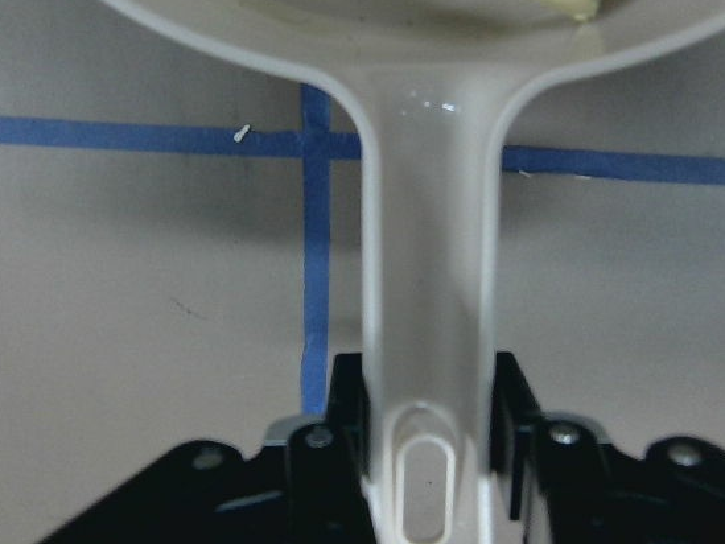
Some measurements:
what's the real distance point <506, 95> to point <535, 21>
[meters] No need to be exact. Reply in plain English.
About 0.04 metres, straight-line.
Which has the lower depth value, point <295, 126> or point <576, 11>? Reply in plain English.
That's point <576, 11>.
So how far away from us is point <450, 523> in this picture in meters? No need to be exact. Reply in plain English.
That's 0.15 metres.
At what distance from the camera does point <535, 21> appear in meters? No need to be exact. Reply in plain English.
Maybe 0.17 metres.
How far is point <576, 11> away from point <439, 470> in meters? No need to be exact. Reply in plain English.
Around 0.13 metres, point to point.
